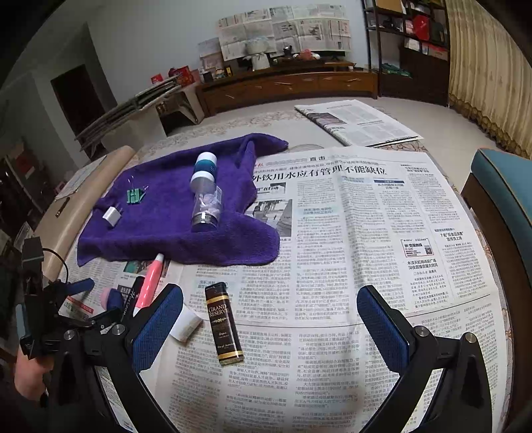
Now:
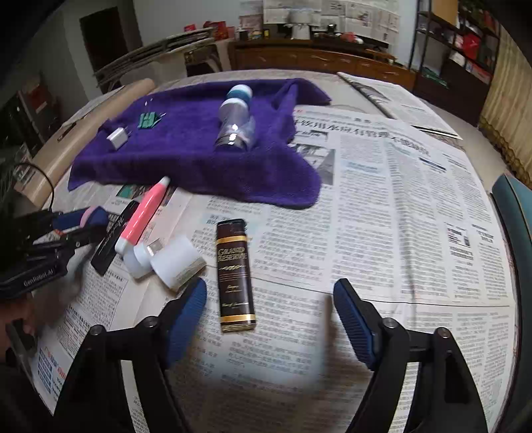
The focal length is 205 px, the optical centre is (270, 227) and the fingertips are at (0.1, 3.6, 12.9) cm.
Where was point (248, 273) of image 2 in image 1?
[232, 322]
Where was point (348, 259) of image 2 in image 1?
[307, 297]
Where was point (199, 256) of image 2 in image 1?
[196, 316]
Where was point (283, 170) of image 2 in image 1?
[247, 236]
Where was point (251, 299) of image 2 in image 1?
[237, 340]
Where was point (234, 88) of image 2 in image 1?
[200, 158]
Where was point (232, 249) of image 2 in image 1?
[218, 306]
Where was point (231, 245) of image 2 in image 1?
[217, 303]
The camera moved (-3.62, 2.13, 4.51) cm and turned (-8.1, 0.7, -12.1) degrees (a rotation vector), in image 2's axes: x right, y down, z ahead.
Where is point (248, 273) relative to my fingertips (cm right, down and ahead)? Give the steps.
In image 1: (232, 322)
Lens distortion: too large to triangulate
Depth by eye ≈ 13.1 cm
Right of the camera = (x - centre x) × depth / focal length = (248 - 270) × 13.1 / 205 = -1.4 cm
Down from the camera = (y - centre y) × depth / focal length = (273 - 227) × 13.1 / 205 = 2.9 cm
Offset = (right, down, depth) - fingertips = (-1.4, 2.9, 13.1) - (0.1, 3.6, 12.9) = (-1.5, -0.7, 0.2) cm
Would the fingertips close on that exact spot? yes
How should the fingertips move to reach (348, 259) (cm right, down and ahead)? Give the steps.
In image 1: (307, 297)
Lens distortion: small
With the camera's turn undone = (307, 297) rotated by (8.1, -0.7, 12.1) degrees = (291, 272)
Parallax in x = 291 - 348 = -57 px
Pixels from centre = 291 - 270 = 21 px
Depth = (focal length × move right - pixels from centre × move ahead) / parallax = (205 × (-3.62) - 21 × 4.51) / (-57) = (-742.1 - 94.71) / (-57) = -836.81 / (-57) = 14.7 cm
Right of the camera ≈ 6.0 cm
Down from the camera ≈ 2.4 cm
Offset = (right, down, depth) - fingertips = (6.0, 2.4, 14.7) - (0.1, 3.6, 12.9) = (5.9, -1.2, 1.8) cm
Would the fingertips close on that exact spot? no
